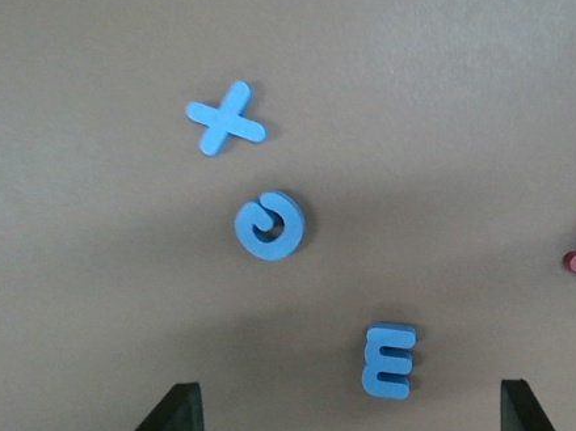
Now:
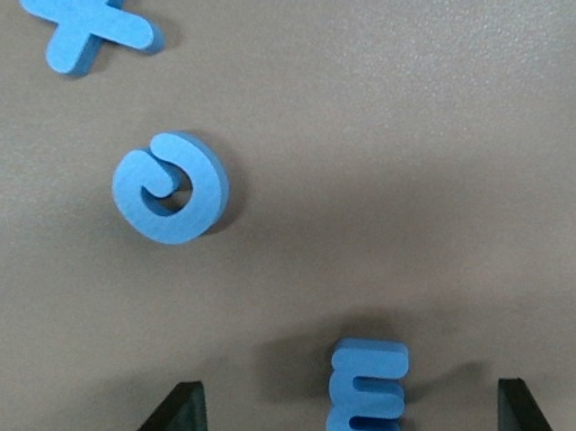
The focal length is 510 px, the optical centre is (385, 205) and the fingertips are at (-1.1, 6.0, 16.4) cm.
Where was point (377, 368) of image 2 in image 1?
[395, 341]
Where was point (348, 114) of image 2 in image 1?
[381, 179]
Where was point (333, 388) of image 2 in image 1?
[367, 353]
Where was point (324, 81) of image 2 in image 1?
[366, 158]
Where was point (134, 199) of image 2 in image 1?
[248, 232]
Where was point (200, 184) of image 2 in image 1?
[289, 223]
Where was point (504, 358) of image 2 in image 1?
[478, 339]
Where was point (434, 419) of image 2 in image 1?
[432, 376]
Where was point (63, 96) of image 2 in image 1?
[206, 167]
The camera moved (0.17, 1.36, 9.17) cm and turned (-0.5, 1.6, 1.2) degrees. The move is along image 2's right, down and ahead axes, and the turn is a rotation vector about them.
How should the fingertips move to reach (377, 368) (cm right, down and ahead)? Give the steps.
In image 1: (395, 341)
Lens distortion: small
With the camera's turn undone = (395, 341) rotated by (0.5, -1.6, -1.2) degrees = (384, 336)
Disparity in y = 336 − 368 = -32 px
Pixels from centre = 336 − 205 = 131 px
Depth = (focal length × move down − pixels from centre × move ahead) / disparity = (510 × 1.36 − 131 × 9.17) / (-32) = (693.6 − 1201.27) / (-32) = -507.67 / (-32) = 15.9 cm
Right of the camera = (x − centre x) × depth / focal length = (377 − 385) × 15.9 / 510 = -0.2 cm
Down from the camera = (y − centre y) × depth / focal length = (368 − 205) × 15.9 / 510 = 5.1 cm
Offset = (right, down, depth) − fingertips = (-0.2, 5.1, 15.9) − (-1.1, 6.0, 16.4) = (0.9, -0.9, -0.5) cm
Between the fingers? yes
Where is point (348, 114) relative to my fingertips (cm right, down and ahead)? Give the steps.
In image 1: (381, 179)
Lens distortion: small
With the camera's turn undone = (381, 179) rotated by (0.5, -1.6, -1.2) degrees = (366, 175)
Disparity in y = 175 − 114 = 61 px
Pixels from centre = 175 − 205 = -30 px
Depth = (focal length × move down − pixels from centre × move ahead) / disparity = (510 × 1.36 − (-30) × 9.17) / 61 = (693.6 − (-275.1)) / 61 = 968.7 / 61 = 15.9 cm
Right of the camera = (x − centre x) × depth / focal length = (348 − 385) × 15.9 / 510 = -1.2 cm
Down from the camera = (y − centre y) × depth / focal length = (114 − 205) × 15.9 / 510 = -2.8 cm
Offset = (right, down, depth) − fingertips = (-1.2, -2.8, 15.9) − (-1.1, 6.0, 16.4) = (-0.1, -8.8, -0.5) cm
Between the fingers? no
